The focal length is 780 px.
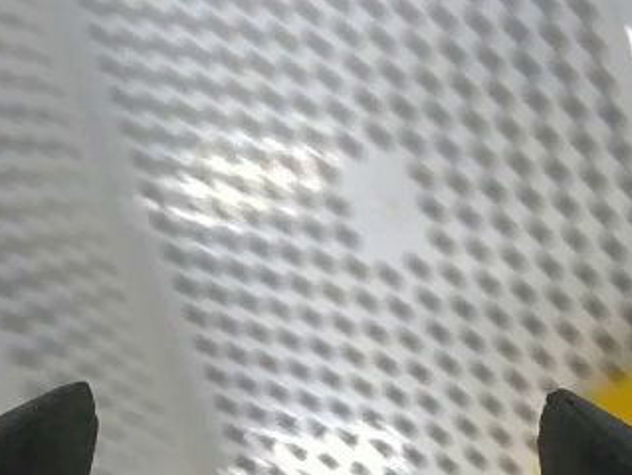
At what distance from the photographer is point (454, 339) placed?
27.2 centimetres

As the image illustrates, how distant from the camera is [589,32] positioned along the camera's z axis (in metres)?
0.255

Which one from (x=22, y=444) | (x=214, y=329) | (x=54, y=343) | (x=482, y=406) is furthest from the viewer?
(x=214, y=329)

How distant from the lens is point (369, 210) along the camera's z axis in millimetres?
276

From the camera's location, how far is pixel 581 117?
25.7 cm

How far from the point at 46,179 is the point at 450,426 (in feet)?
0.542

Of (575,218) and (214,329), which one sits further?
(214,329)

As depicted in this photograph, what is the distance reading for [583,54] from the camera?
25.6cm

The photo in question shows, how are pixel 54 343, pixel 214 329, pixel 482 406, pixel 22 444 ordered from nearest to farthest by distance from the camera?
pixel 22 444, pixel 54 343, pixel 482 406, pixel 214 329

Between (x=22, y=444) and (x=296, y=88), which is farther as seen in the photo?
(x=296, y=88)

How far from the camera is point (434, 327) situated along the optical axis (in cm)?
27.3

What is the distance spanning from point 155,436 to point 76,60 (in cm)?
14.1

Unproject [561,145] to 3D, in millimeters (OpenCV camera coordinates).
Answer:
(82, -30, 260)

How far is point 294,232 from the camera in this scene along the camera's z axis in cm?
28.3

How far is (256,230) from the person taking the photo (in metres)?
0.286

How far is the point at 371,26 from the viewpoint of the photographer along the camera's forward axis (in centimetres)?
27.2

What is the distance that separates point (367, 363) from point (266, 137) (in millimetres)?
89

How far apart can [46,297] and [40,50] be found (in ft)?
0.299

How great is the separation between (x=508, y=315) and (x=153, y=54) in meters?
0.158

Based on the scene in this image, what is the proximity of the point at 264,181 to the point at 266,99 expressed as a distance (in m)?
0.028

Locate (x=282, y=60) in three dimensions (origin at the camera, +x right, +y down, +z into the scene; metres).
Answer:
(-0.012, -0.061, 0.280)

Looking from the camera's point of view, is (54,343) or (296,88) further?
(296,88)

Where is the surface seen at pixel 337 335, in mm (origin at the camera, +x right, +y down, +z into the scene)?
(8, 36, 282)
